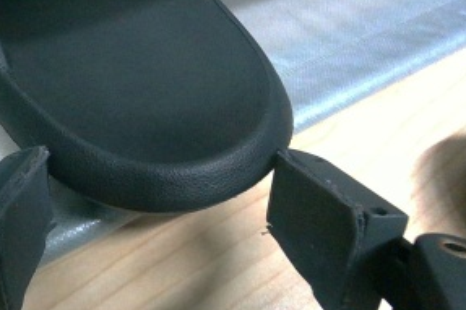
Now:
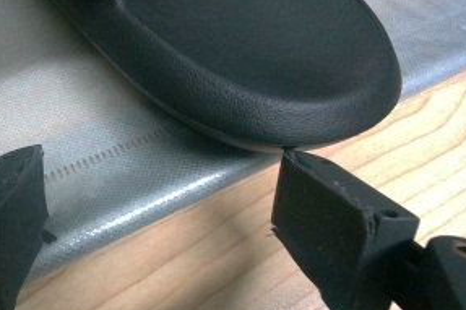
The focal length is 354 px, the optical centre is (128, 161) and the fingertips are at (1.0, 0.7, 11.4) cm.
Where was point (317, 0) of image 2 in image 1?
[204, 40]
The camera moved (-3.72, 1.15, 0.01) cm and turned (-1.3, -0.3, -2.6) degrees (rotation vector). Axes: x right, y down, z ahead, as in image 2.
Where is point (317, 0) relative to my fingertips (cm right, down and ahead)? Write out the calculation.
Same point in image 1: (204, 40)
Lens distortion: small
Corrected for the turn = (204, 40) rotated by (1.3, 0.3, 2.6) degrees = (212, 34)
Parallax in x = 212 - 317 = -105 px
Pixels from centre = 212 - 128 = 84 px
Depth = (focal length * move right - pixels from centre * move ahead) / parallax = (354 * (-3.72) - 84 * 0.01) / (-105) = (-1316.88 - 0.84) / (-105) = -1317.72 / (-105) = 12.5 cm
Right of the camera = (x - centre x) * depth / focal length = (317 - 128) * 12.5 / 354 = 6.7 cm
Down from the camera = (y - centre y) * depth / focal length = (0 - 161) * 12.5 / 354 = -5.7 cm
From the fingertips = (right, down, depth) - fingertips = (6.7, -5.7, 12.5) - (1.0, 0.7, 11.4) = (5.7, -6.4, 1.1) cm
Between the fingers? no
